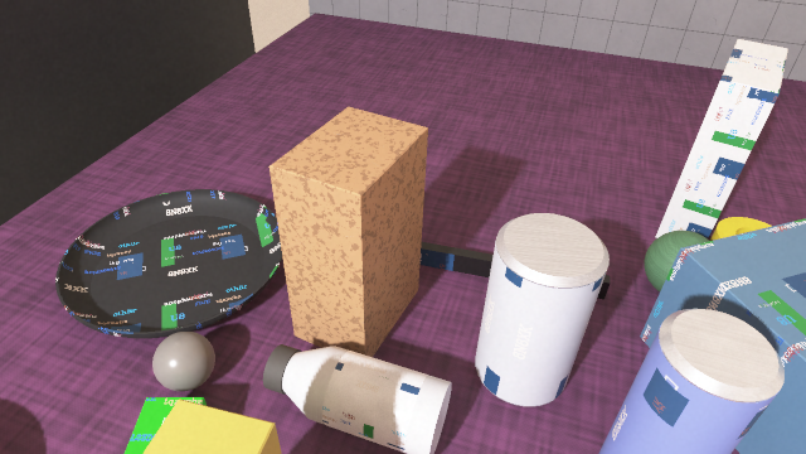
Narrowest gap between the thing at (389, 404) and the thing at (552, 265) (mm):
31
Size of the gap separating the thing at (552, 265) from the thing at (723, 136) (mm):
187
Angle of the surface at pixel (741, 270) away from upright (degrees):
90
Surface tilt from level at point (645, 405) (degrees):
90
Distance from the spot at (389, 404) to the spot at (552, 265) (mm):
125
